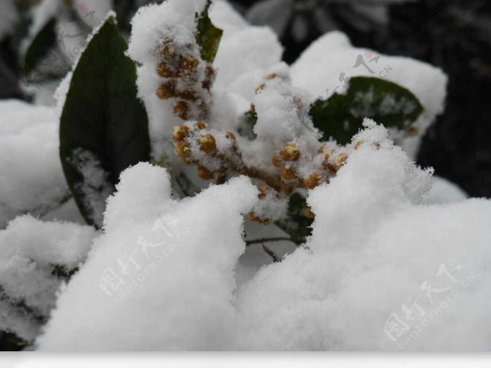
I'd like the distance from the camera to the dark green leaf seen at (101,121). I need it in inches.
12.0 in
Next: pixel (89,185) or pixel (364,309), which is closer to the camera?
pixel (364,309)
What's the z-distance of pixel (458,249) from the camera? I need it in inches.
10.3 in
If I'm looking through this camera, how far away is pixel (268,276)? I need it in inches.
10.9 in
